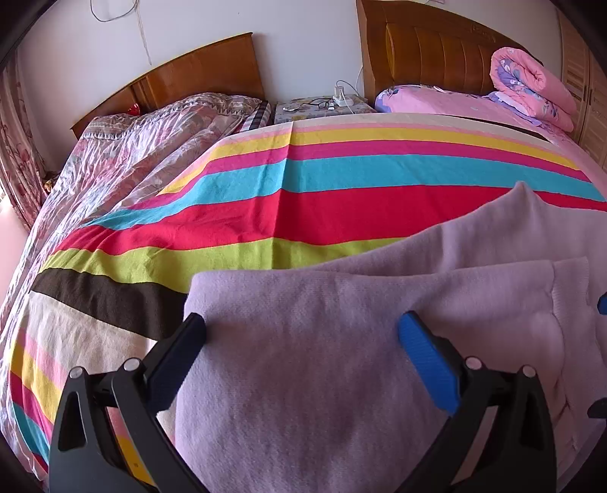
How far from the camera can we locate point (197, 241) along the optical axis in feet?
0.60

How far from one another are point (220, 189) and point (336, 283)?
0.597ft

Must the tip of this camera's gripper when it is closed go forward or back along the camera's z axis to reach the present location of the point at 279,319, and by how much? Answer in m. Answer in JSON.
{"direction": "back", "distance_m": 0.025}

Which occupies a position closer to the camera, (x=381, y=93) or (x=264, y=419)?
(x=264, y=419)

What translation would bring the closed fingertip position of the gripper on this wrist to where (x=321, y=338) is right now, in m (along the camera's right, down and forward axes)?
(0.009, 0.005, -0.029)

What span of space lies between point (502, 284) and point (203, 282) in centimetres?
17.8

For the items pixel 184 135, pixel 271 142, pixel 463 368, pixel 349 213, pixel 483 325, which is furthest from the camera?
pixel 184 135

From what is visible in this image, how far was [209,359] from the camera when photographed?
0.10 metres

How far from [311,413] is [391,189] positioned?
0.19 metres

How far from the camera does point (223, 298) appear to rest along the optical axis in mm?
115

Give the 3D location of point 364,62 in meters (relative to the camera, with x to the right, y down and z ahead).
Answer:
(0.361, -1.102, 1.003)

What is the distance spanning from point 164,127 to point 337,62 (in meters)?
1.02

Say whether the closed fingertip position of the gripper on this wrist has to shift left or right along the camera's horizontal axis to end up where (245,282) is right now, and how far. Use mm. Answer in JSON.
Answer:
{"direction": "left", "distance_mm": 30}

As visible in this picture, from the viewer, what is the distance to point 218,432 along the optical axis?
0.08 metres

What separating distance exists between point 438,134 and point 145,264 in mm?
389

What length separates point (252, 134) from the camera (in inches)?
12.96

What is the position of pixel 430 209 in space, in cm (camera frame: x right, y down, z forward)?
(10.9, -3.5, 17.7)

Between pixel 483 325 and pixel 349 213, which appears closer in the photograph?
pixel 483 325

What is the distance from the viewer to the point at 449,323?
100 mm

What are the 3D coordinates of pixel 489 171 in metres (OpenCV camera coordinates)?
(0.224, -0.095, 0.203)

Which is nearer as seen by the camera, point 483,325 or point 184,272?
point 483,325

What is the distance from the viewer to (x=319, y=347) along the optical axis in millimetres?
99

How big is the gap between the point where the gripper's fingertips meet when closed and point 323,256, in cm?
4.5

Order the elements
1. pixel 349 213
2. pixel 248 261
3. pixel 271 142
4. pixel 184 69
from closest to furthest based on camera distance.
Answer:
pixel 248 261 → pixel 349 213 → pixel 271 142 → pixel 184 69

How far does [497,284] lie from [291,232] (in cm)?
14.9

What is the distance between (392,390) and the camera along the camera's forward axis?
86 mm

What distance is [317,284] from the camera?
4.51 inches
